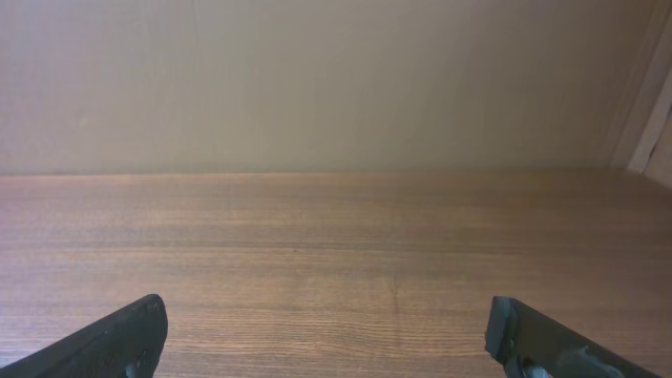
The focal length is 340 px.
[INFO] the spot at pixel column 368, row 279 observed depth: 37.0 cm
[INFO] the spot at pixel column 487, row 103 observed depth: 58.8 cm
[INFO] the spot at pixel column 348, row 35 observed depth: 54.5 cm
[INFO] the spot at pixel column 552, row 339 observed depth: 7.1 cm
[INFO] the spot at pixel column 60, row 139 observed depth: 62.6 cm
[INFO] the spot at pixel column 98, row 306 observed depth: 34.3 cm
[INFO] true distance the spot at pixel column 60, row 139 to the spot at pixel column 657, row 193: 102.9 cm
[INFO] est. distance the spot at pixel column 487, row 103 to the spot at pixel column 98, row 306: 62.4 cm
